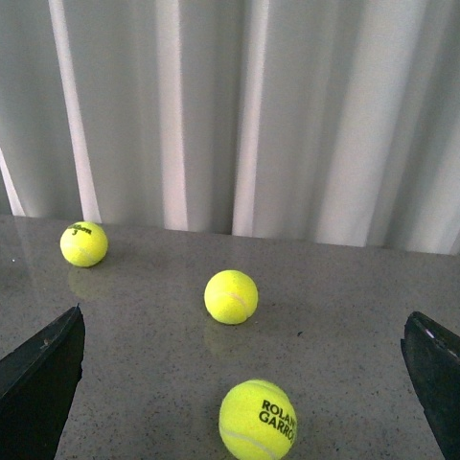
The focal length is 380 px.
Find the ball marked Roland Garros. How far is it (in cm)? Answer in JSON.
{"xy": [257, 419], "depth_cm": 29.7}
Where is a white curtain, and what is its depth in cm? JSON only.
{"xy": [283, 115], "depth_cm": 56.9}
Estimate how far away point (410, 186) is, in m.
0.63
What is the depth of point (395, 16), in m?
0.48
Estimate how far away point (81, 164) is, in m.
0.64
